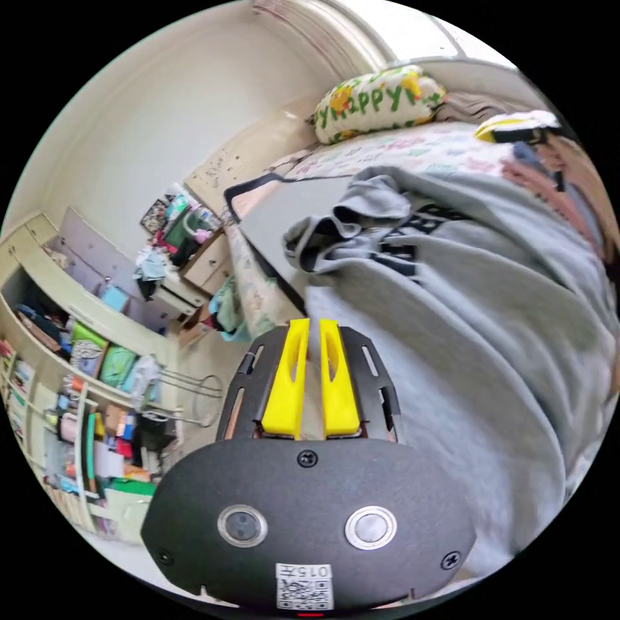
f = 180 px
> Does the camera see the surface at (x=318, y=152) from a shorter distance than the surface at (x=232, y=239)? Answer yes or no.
No
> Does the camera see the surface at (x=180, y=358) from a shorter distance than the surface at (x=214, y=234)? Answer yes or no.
No
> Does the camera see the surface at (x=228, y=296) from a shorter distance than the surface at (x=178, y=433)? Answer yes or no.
Yes
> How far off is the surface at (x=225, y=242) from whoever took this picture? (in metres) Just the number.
1.356
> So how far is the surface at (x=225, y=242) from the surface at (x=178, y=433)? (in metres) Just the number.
1.758
